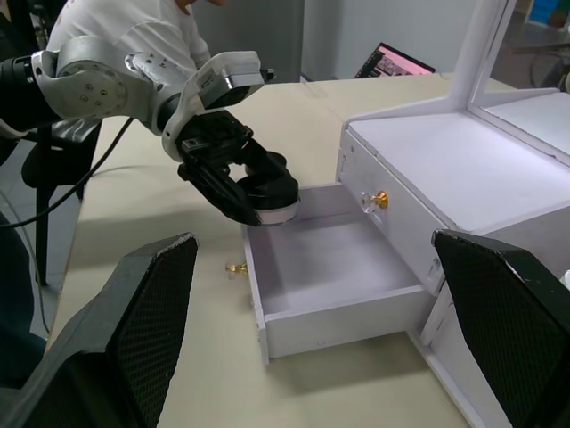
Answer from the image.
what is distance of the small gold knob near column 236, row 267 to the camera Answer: 29.6 cm
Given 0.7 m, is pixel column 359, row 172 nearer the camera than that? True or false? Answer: true
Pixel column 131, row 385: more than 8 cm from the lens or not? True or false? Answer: false
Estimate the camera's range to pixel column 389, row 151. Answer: 26.4 cm
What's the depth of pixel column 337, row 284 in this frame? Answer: 30.6 cm
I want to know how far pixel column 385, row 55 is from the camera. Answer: 121.2 cm
